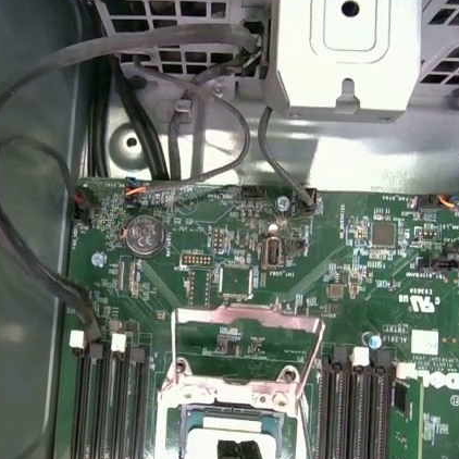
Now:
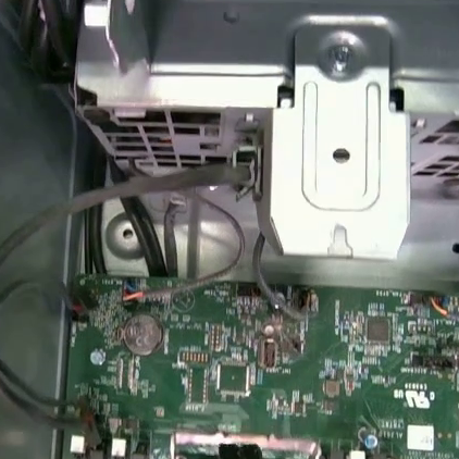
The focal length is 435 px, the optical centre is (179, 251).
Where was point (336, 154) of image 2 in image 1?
[345, 7]
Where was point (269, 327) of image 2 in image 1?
[273, 226]
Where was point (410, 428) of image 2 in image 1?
[414, 332]
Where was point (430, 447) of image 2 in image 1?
[434, 352]
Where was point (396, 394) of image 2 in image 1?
[401, 298]
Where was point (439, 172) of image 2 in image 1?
[449, 76]
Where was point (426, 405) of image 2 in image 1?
[431, 309]
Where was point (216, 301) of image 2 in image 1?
[220, 204]
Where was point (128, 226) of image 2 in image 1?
[132, 135]
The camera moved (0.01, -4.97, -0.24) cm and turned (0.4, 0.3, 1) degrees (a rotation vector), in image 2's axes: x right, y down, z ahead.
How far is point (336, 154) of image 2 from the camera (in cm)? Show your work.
Match in image 1: (345, 7)
Lens distortion: small
Corrected for the turn = (345, 7) rotated by (-0.4, -0.3, -1) degrees = (338, 9)
Parallax in y = 9 - 154 = -145 px
Pixels from centre = 9 - 251 = -242 px
Depth = (focal length * move down - pixels from centre * move ahead) / parallax = (435 * (-4.97) - (-242) * (-0.24)) / (-145) = (-2161.95 - 58.08) / (-145) = -2220.03 / (-145) = 15.3 cm
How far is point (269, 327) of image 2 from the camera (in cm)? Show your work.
Match in image 1: (273, 226)
Lens distortion: small
Corrected for the turn = (273, 226) rotated by (-0.4, -0.3, -1) degrees = (270, 227)
Parallax in y = 227 - 327 = -100 px
Pixels from centre = 227 - 251 = -24 px
Depth = (focal length * move down - pixels from centre * move ahead) / parallax = (435 * (-4.97) - (-24) * (-0.24)) / (-100) = (-2161.95 - 5.76) / (-100) = -2167.71 / (-100) = 21.7 cm
